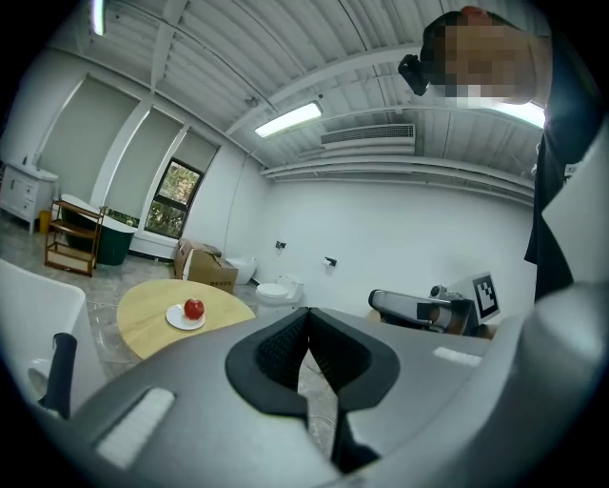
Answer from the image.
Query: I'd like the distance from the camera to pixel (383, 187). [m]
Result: 2.027 m
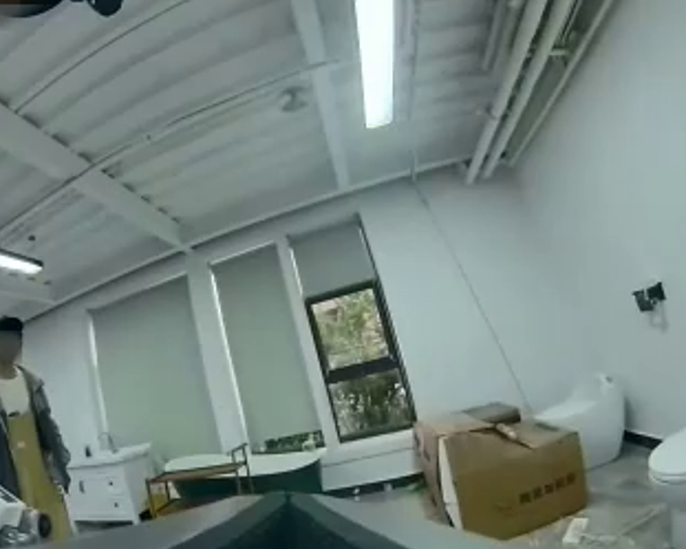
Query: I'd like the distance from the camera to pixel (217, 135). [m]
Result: 2.218 m
